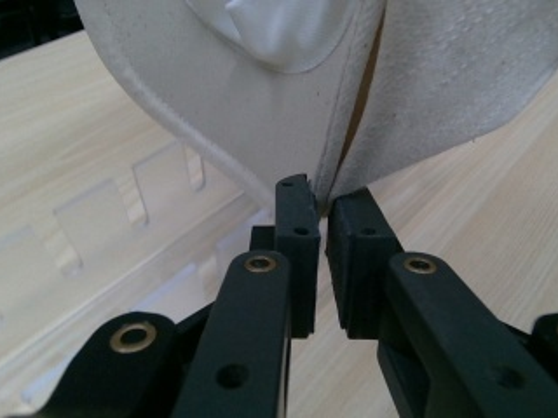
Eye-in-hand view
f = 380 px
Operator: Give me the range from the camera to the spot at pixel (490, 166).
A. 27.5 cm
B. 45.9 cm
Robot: A
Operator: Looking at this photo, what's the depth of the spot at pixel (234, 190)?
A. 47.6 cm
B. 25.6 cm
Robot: B
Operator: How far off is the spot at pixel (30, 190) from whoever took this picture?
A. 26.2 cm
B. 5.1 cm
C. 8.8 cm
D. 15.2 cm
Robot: A
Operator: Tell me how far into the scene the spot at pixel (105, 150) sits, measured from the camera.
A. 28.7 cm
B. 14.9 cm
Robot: A
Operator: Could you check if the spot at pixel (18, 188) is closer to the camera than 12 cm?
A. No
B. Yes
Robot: A
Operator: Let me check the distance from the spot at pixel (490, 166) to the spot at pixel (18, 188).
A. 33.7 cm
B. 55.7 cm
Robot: A
